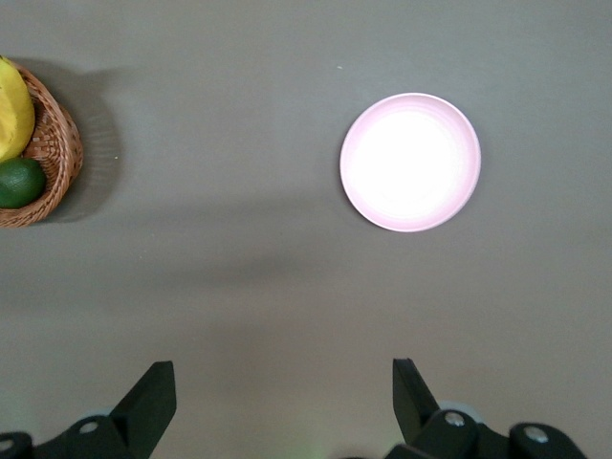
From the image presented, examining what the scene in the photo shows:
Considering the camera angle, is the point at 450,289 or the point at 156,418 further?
the point at 450,289

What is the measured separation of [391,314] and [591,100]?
424 millimetres

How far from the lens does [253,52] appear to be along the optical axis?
0.536m

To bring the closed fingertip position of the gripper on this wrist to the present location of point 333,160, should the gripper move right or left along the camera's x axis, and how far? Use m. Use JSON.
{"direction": "right", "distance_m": 0.049}

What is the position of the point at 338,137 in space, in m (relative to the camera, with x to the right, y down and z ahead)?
(0.044, -0.140, 0.554)

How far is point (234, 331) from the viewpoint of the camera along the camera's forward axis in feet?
2.086

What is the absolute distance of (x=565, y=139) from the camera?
1.737 feet

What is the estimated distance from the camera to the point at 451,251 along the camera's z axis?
22.76 inches

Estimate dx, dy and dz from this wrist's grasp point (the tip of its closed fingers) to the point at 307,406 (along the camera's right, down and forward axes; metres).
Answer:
(0.009, 0.254, 0.494)

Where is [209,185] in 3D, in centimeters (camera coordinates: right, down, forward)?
(-15.5, -7.1, 58.4)

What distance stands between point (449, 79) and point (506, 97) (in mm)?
84

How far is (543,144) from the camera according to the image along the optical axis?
53.4 cm

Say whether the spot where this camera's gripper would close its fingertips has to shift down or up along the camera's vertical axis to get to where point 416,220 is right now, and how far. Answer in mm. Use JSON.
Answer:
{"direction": "up", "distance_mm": 76}

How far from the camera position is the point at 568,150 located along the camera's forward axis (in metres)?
0.532

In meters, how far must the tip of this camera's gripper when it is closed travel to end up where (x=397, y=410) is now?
0.051

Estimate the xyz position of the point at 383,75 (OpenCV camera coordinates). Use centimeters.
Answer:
(10.9, -22.4, 53.0)

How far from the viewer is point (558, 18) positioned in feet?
1.634

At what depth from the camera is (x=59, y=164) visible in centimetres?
58.1

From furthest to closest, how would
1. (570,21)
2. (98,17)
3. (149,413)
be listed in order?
(98,17), (570,21), (149,413)

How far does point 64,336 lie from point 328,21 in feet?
2.268

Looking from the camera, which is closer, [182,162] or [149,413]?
[149,413]

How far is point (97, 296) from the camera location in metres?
0.642

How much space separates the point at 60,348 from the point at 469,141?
77.8cm

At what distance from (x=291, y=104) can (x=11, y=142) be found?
1.367 ft

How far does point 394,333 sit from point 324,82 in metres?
0.412

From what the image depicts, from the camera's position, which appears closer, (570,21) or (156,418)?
(156,418)

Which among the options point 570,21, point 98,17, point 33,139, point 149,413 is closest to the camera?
point 149,413
